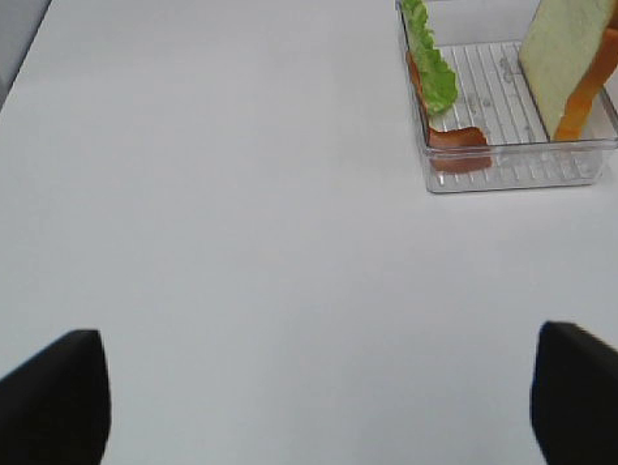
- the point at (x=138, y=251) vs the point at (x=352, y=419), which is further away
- the point at (x=138, y=251)
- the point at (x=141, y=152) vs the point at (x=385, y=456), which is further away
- the point at (x=141, y=152)
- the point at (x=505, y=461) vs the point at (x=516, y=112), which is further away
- the point at (x=516, y=112)
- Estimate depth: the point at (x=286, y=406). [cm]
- about 37.3 cm
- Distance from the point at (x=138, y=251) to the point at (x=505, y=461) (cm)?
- about 26.6 cm
